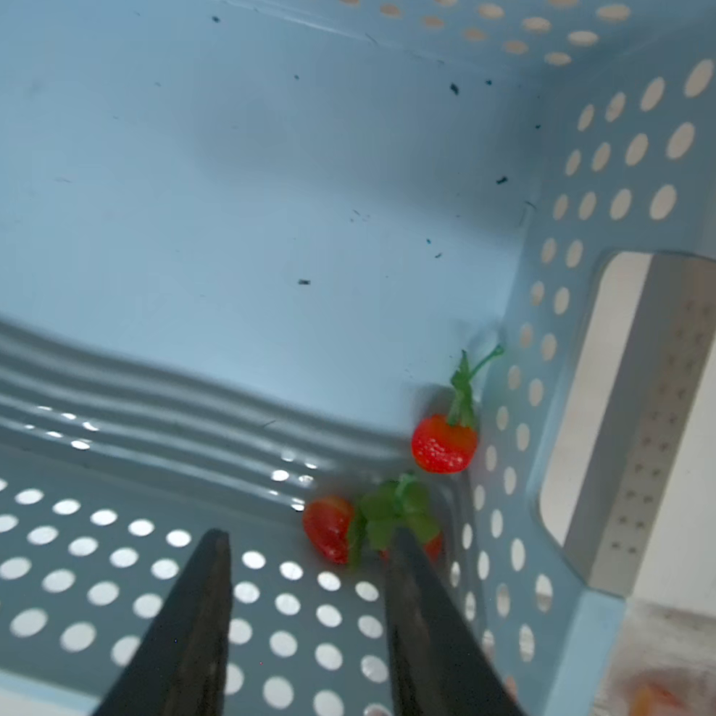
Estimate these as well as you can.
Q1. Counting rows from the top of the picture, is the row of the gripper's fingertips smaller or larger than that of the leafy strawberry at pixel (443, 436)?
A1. larger

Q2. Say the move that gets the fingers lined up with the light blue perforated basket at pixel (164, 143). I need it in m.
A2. left 0.052 m / up 0.048 m

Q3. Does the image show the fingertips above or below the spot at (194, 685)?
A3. above

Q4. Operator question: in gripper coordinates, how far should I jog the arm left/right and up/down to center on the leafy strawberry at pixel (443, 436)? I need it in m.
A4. right 0.057 m / down 0.042 m

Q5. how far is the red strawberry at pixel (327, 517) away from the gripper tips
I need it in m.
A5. 0.104 m

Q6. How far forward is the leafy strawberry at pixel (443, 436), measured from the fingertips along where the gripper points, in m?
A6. 0.079 m

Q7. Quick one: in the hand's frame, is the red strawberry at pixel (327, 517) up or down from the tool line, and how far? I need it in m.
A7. down 0.074 m

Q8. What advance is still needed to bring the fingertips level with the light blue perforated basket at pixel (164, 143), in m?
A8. 0.135 m

